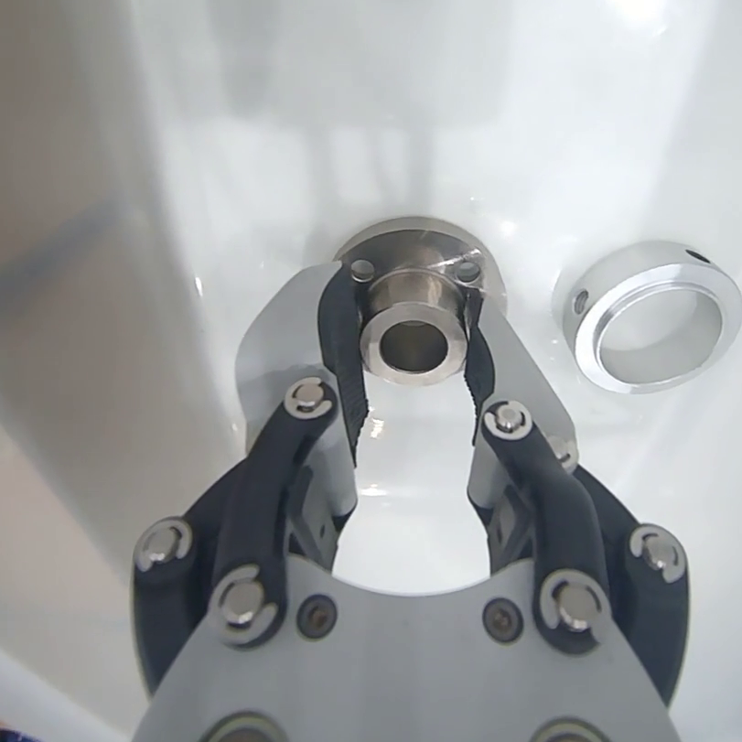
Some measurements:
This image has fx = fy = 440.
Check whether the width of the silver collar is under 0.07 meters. Yes.
